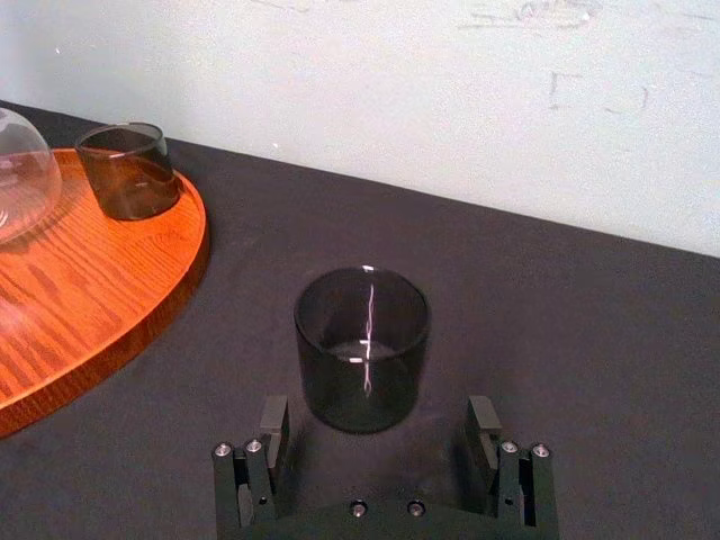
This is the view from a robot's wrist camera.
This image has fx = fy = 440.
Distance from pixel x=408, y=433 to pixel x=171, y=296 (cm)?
17.0 centimetres
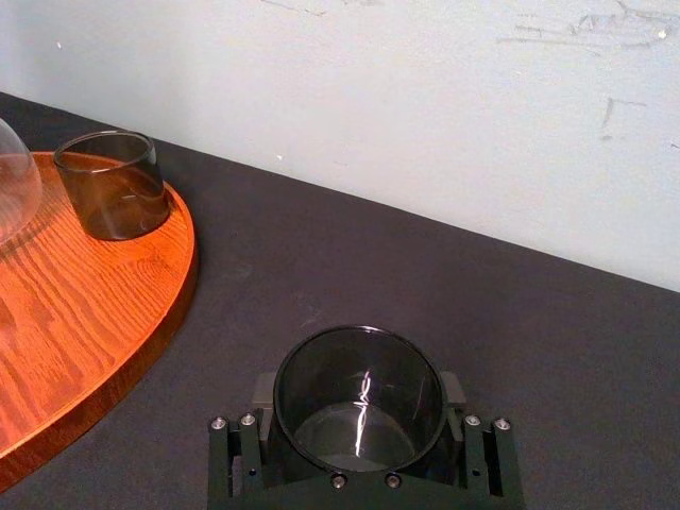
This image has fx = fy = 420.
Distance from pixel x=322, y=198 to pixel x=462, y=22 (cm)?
17.5 centimetres
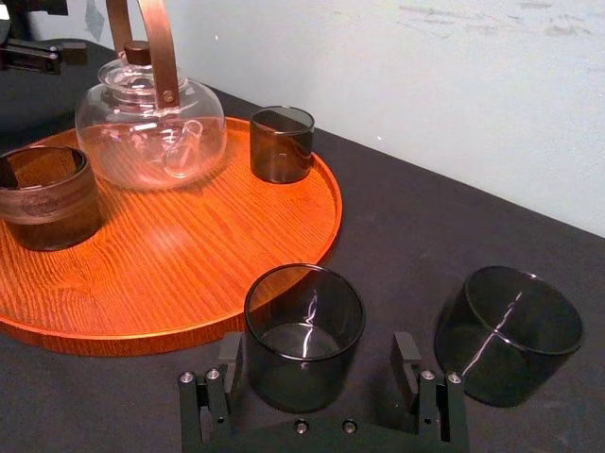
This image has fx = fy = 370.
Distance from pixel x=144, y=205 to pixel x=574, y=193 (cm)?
42.9 centimetres
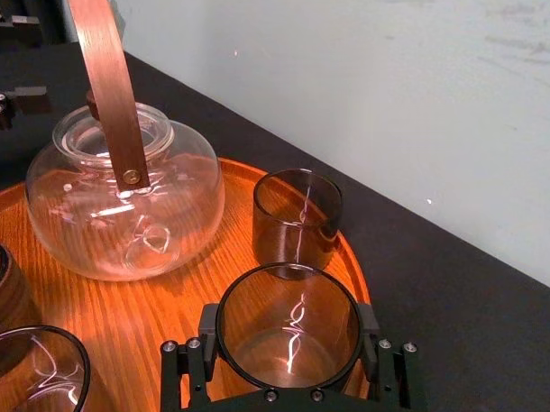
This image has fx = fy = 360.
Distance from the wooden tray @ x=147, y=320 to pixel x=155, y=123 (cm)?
14.1 centimetres
